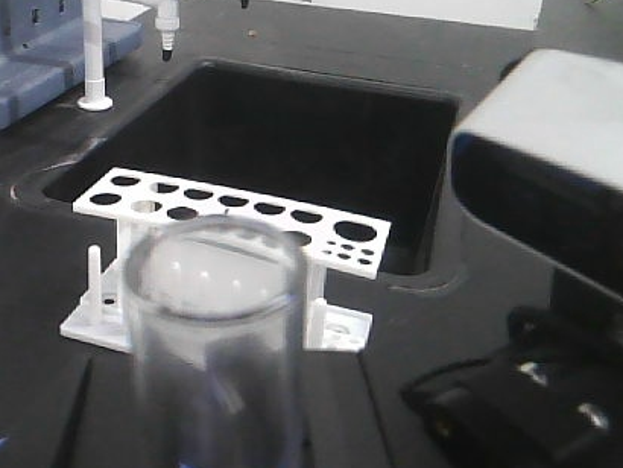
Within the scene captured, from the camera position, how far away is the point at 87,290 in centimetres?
60.9

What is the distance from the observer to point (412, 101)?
109.4 centimetres

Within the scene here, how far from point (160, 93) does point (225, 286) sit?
965 mm

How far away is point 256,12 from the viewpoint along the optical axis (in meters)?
1.430

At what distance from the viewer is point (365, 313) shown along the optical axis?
606mm

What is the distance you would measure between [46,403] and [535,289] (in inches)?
24.21

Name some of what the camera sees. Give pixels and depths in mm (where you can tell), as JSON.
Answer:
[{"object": "sink", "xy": [287, 155], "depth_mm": 1167}, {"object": "white rack", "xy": [230, 207]}]

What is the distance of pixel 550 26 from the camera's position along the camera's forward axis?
1467mm

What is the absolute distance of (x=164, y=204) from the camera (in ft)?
1.789

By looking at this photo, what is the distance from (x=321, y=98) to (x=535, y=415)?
3.035ft

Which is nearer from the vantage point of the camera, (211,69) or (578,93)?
(578,93)

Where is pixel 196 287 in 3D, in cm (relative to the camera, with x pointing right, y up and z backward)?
(-1.4, -0.7, -9.3)

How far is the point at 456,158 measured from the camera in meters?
0.197

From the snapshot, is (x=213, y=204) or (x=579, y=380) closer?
(x=579, y=380)

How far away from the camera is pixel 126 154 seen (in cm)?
92.4

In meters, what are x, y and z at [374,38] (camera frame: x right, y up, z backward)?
(0.109, 0.342, -1.329)

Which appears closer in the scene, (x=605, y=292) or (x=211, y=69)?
(x=605, y=292)

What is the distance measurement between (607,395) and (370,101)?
904mm
